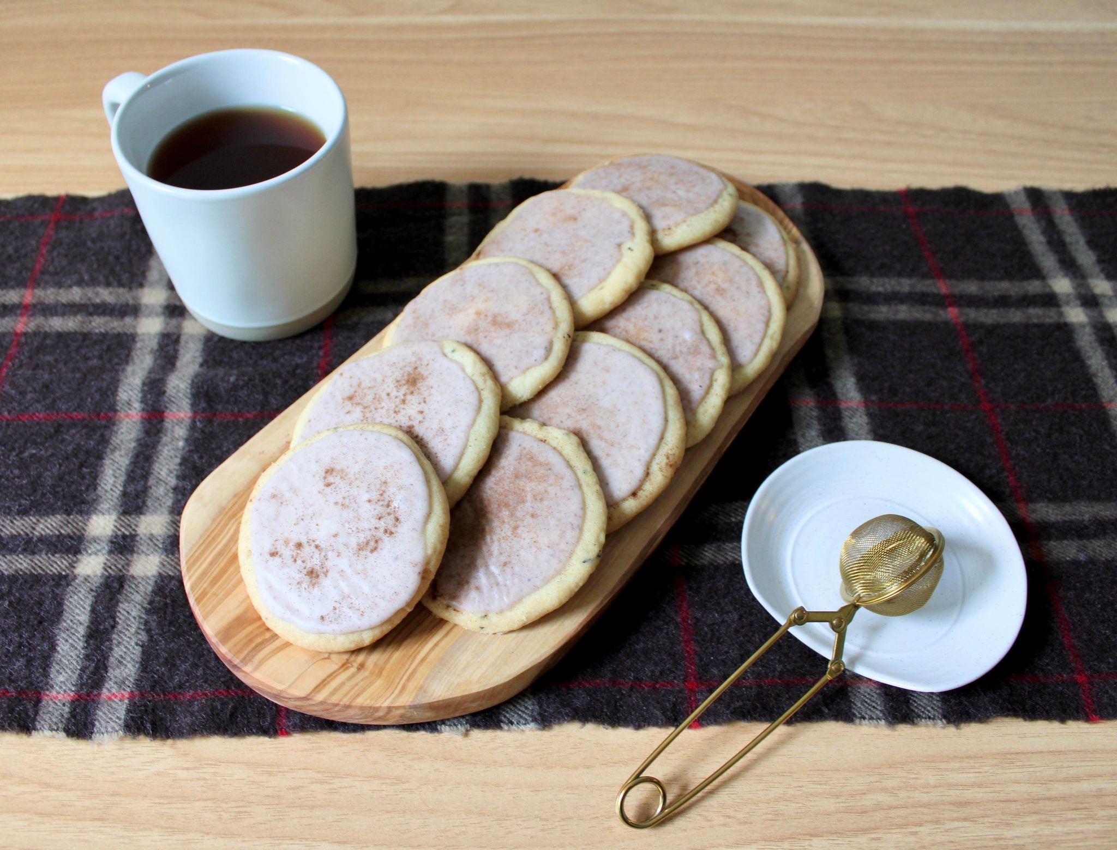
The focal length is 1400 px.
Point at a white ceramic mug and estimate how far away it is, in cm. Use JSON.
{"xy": [256, 222], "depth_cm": 54.0}
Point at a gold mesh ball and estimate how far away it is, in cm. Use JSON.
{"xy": [892, 563], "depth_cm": 51.2}
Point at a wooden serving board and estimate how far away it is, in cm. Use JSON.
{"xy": [425, 641], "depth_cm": 49.7}
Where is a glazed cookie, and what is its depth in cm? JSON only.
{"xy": [343, 536], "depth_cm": 48.8}
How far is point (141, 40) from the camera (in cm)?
75.9
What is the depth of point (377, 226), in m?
0.667
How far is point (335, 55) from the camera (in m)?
0.755
